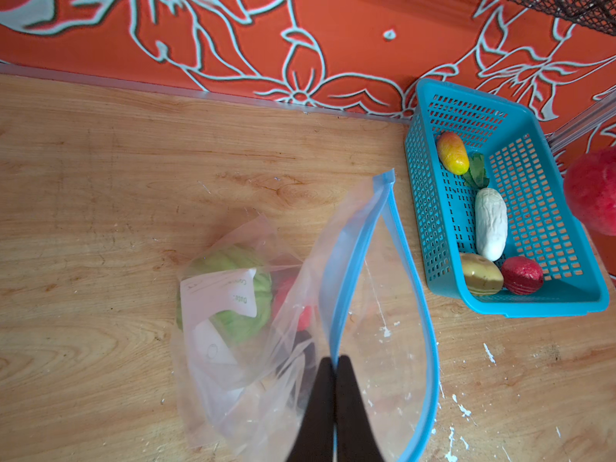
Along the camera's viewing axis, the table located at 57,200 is 13.4 inches out.
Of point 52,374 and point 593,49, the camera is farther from point 593,49.
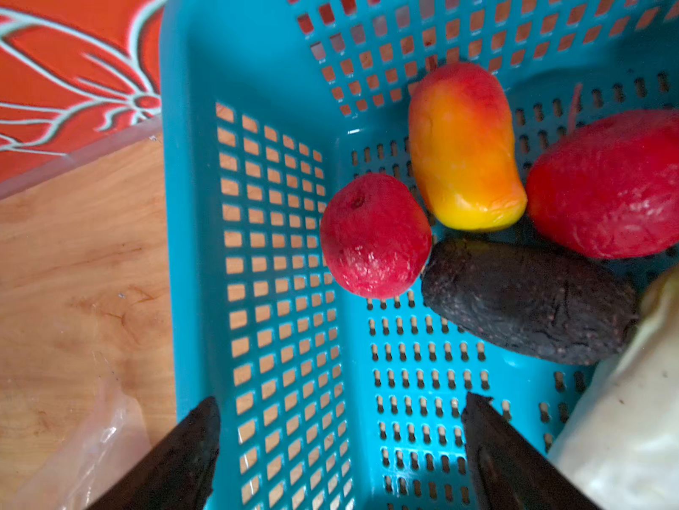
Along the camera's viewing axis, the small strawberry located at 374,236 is 5.2 inches out.
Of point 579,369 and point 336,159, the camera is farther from point 336,159.
